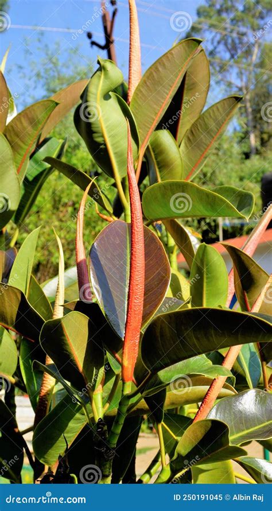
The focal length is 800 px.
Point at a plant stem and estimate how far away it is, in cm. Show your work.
Location: (115, 434)
Edges: (103, 483), (129, 381)
Apparent size = sqrt((129 - 103)**2 + (483 - 381)**2) = 105 px
Real size ~ 10.5 cm
Depth = focal length * real size / apparent size = 800 * 10.5 / 105 = 80.0 cm
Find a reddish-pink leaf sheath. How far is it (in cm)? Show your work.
Location: (133, 274)
Edges: (128, 125), (131, 380)
Apparent size = sqrt((131 - 128)**2 + (380 - 125)**2) = 255 px
Real size ~ 24.4 cm
Depth = focal length * real size / apparent size = 800 * 24.4 / 255 = 76.5 cm
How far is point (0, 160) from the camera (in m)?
1.026
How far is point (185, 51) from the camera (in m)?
1.037
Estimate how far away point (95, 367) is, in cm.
83.4
